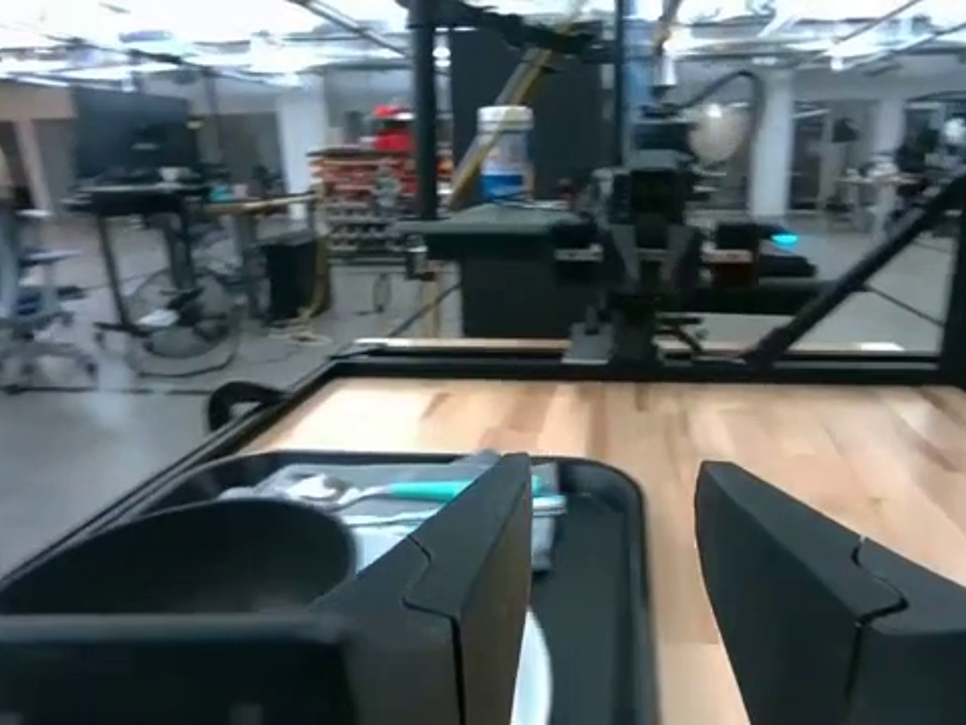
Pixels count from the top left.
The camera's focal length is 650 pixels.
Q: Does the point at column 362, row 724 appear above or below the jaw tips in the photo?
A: below
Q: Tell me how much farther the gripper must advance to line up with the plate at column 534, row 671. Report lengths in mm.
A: 108 mm
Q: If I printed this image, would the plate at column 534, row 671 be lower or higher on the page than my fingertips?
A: lower
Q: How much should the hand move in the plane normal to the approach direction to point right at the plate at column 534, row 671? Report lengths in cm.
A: 1.9 cm to the left and 14.9 cm down
